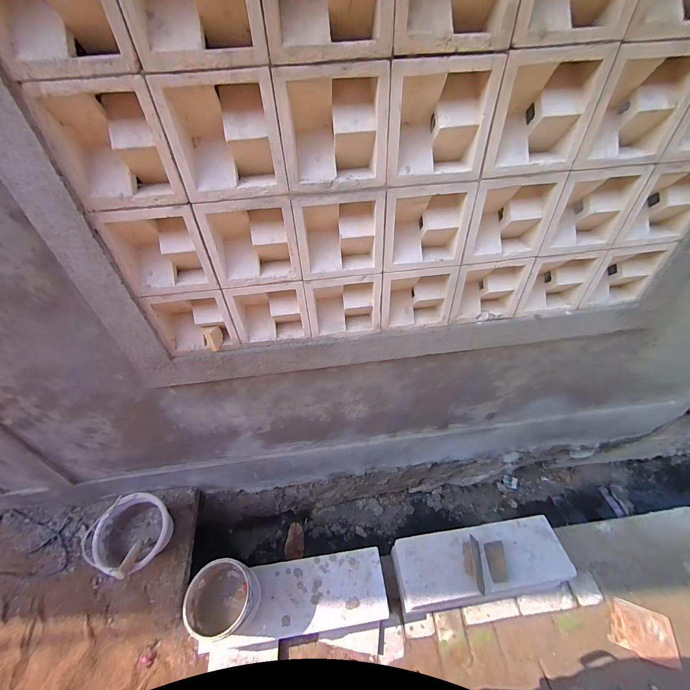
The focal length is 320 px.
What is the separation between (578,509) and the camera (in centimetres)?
164.3

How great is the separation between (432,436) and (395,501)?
1.770 feet

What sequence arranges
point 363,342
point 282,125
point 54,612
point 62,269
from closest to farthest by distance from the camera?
point 282,125 < point 62,269 < point 363,342 < point 54,612

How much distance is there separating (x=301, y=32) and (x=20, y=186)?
549mm

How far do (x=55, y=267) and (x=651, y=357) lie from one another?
69.70 inches

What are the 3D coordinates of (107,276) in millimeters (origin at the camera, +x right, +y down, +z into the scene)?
(-514, -149, 691)

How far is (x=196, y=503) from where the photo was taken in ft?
4.14

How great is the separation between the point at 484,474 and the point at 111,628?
155.3cm

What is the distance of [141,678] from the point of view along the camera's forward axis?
97.7 cm

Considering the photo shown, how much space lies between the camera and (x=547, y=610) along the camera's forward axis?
1083mm

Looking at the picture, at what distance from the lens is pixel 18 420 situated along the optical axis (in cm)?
94.2

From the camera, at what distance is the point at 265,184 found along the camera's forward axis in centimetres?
63.7

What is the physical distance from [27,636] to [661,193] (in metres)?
2.16

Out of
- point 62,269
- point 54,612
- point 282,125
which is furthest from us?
point 54,612

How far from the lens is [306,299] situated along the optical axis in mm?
820

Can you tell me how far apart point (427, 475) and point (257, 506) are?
0.80 m

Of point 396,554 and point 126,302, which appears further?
point 396,554

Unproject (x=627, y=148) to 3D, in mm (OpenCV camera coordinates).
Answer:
(598, -417, 675)

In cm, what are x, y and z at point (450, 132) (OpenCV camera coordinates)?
(21.8, -43.9, 65.8)

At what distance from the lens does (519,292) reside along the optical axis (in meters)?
0.89

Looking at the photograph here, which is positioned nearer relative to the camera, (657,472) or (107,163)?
(107,163)

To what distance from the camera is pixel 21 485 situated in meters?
1.13

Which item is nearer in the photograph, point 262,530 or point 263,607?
point 263,607
